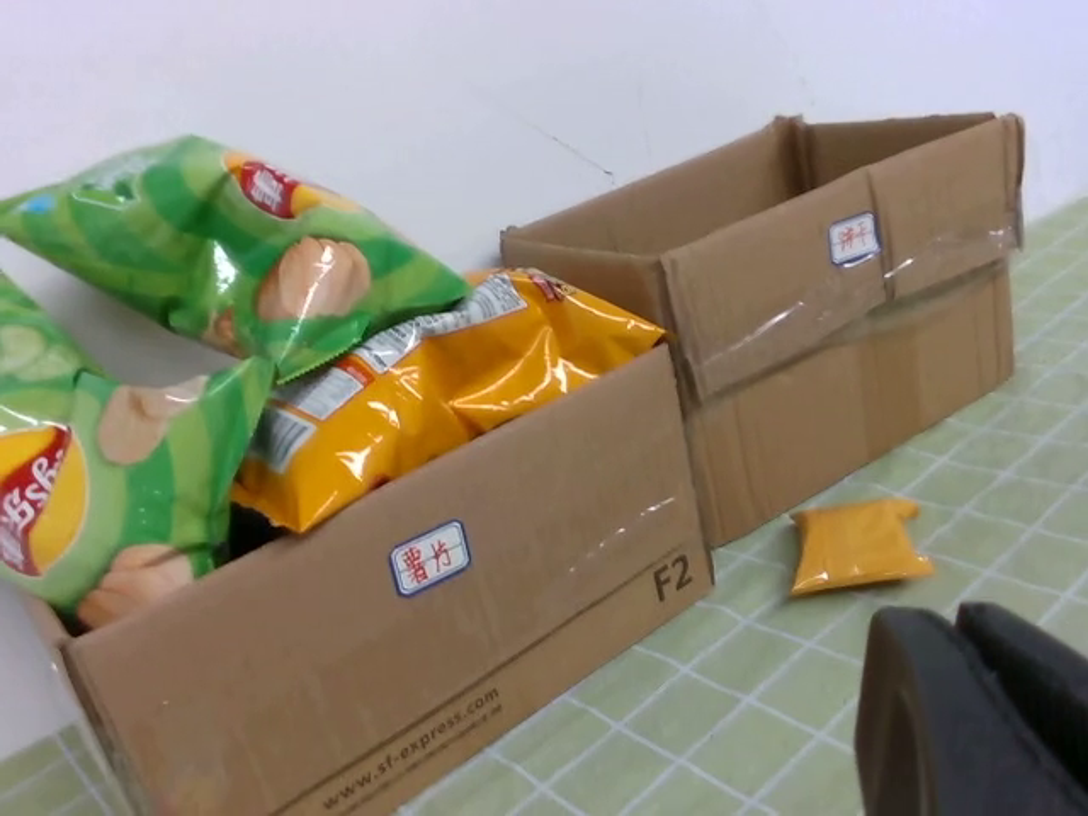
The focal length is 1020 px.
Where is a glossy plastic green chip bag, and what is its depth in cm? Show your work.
Pixel: (235, 254)
Endpoints: (194, 336), (271, 167)
Apparent size = sqrt((271 - 194)^2 + (336 - 167)^2) = 186 px
Real size ≈ 8.9 cm
Distance from the camera = focal length * real size / apparent size = 1020 * 8.9 / 186 = 48.8 cm
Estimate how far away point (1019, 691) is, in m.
0.093
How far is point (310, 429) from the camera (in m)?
0.422
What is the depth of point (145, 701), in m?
0.390
